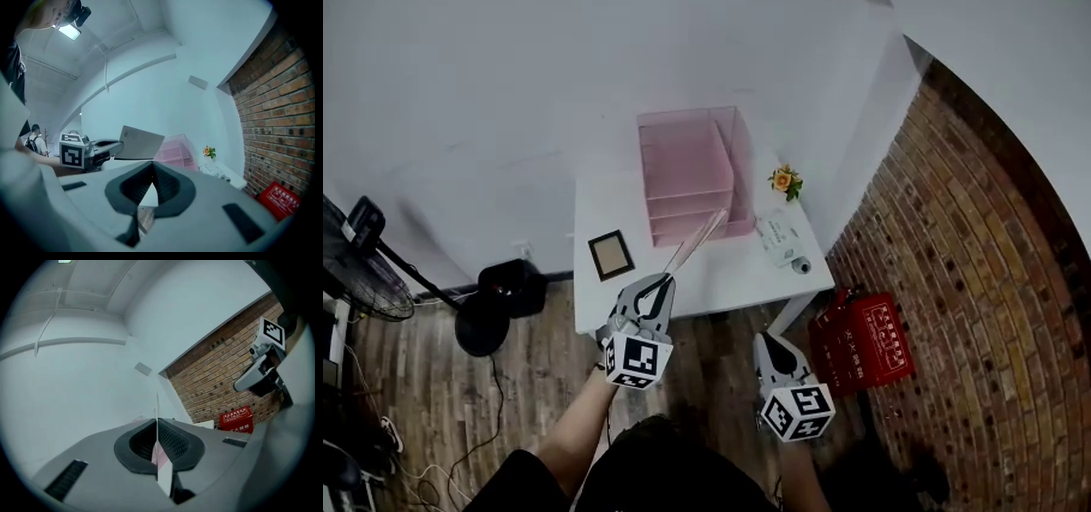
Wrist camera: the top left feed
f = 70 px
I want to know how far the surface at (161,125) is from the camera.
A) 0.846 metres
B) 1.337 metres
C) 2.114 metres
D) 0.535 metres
A
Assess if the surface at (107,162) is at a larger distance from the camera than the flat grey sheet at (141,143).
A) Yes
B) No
A
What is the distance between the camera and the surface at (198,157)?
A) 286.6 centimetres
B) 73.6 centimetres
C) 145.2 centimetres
B
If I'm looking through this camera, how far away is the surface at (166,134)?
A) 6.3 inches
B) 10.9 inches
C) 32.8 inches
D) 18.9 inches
C
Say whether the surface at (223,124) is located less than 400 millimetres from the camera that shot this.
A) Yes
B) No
B
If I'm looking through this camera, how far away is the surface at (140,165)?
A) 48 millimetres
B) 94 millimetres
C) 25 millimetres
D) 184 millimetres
B
